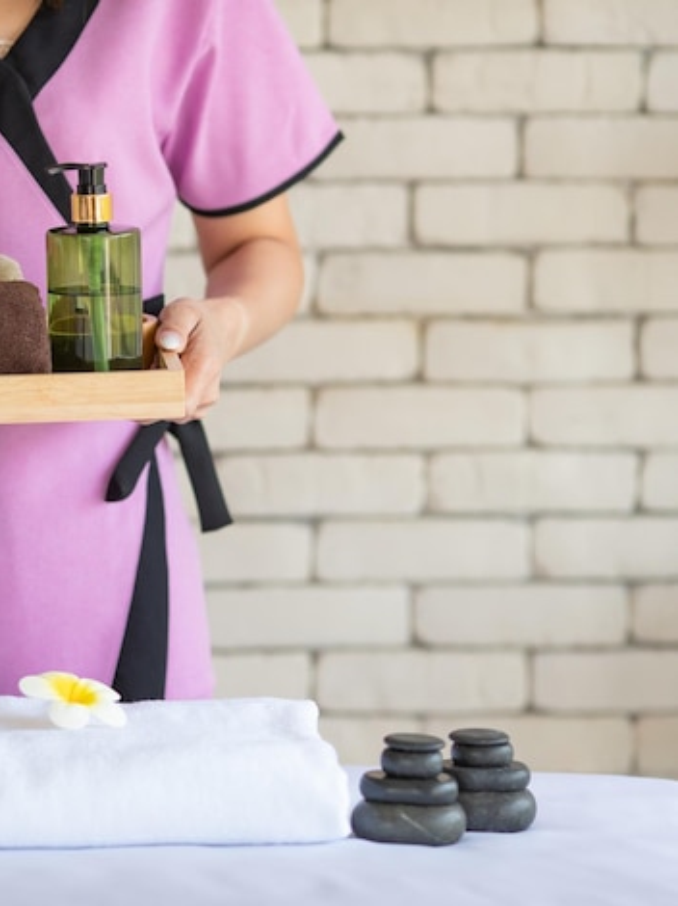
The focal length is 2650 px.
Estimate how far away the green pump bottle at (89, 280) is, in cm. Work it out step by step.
Edge pixels: (92, 163), (96, 371)
Real size ≈ 15.3 cm
Size in the image = √((96 - 92)² + (371 - 163)²) = 208 px
Depth = focal length × real size / size in the image = 2650 × 15.3 / 208 = 194.9 cm
